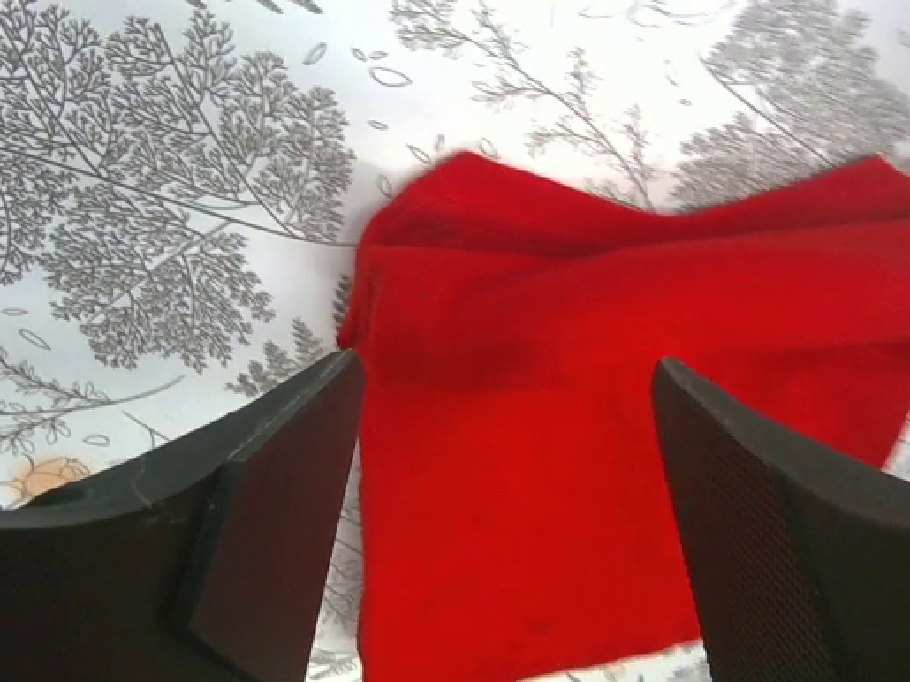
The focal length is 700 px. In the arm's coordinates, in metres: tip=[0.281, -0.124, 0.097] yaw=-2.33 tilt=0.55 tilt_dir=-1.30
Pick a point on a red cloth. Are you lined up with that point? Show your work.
Red cloth: at (518, 304)
Going straight down, the gripper lands at: (446, 280)
Error right in the image ~ 0.019 m
Error up in the image ~ -0.007 m
Image right, in the arm's axes = (cos(yaw), sin(yaw)) = (cos(-2.33), sin(-2.33)) = (-0.688, -0.725)
Image up, in the arm's axes = (-sin(yaw), cos(yaw)) = (0.725, -0.688)
Move = error right * image right + error up * image up = 0.019 * (-0.688, -0.725) + (-0.007) * (0.725, -0.688) = (-0.018, -0.009) m
New position = tip + move = (0.281, -0.124) + (-0.018, -0.009) = (0.263, -0.133) m
Distance to move = sqrt((-0.018)**2 + (-0.009)**2) = 0.02012 m
Lined up (within 0.02 m)? 0.02012 >= 0.02, so no
